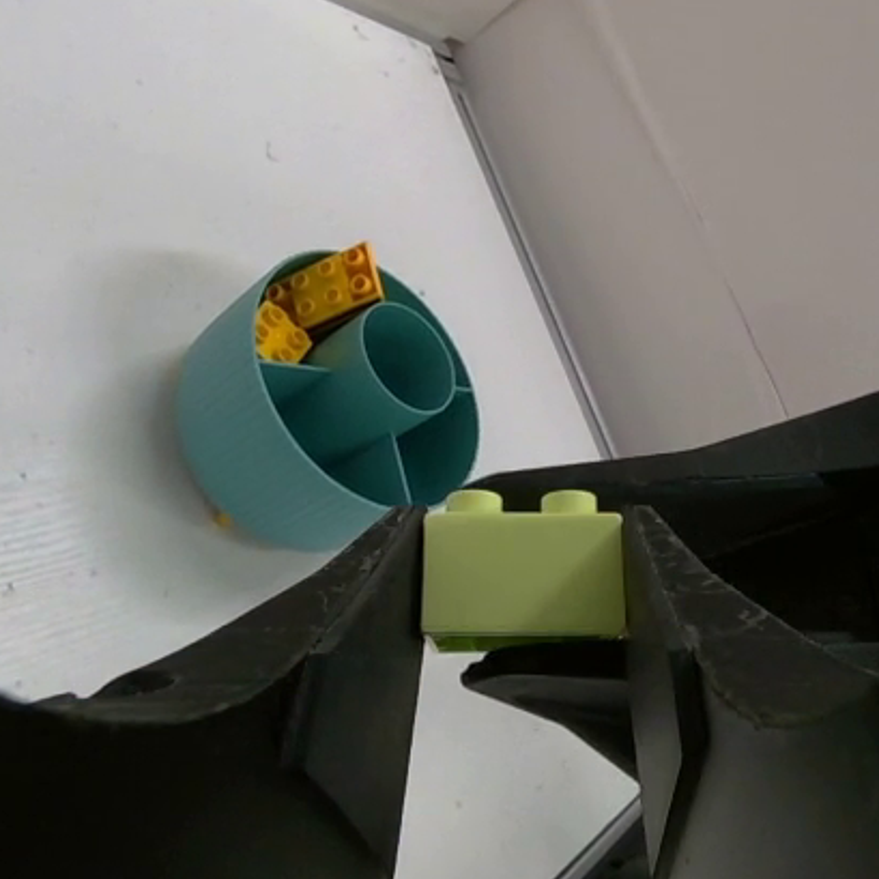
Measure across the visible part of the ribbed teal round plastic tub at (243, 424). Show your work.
Actual size ≈ 14.3 cm
Edges: (188, 460), (450, 341)
Size in pixels = √((450 − 188)² + (460 − 341)²) = 288 px
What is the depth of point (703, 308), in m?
0.805
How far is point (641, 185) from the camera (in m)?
0.828
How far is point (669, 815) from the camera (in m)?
0.083
